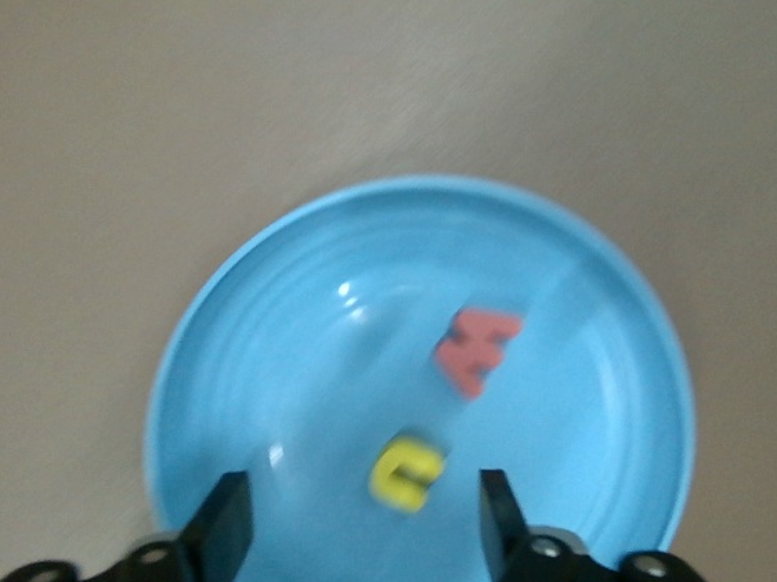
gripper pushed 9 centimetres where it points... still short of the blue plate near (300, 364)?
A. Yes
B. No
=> B
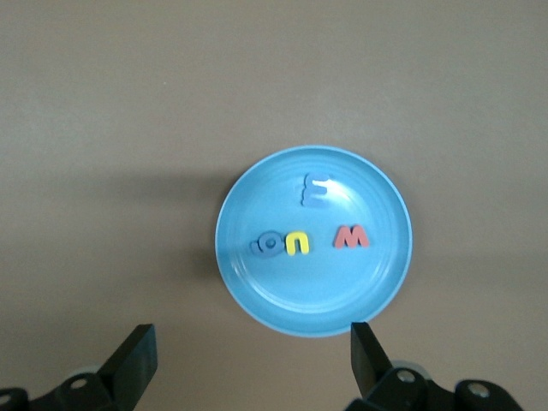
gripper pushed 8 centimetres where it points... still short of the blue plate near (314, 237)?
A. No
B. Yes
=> B
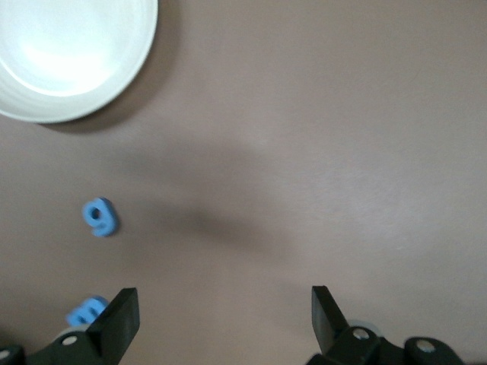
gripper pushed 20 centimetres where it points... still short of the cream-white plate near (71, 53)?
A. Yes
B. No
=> B
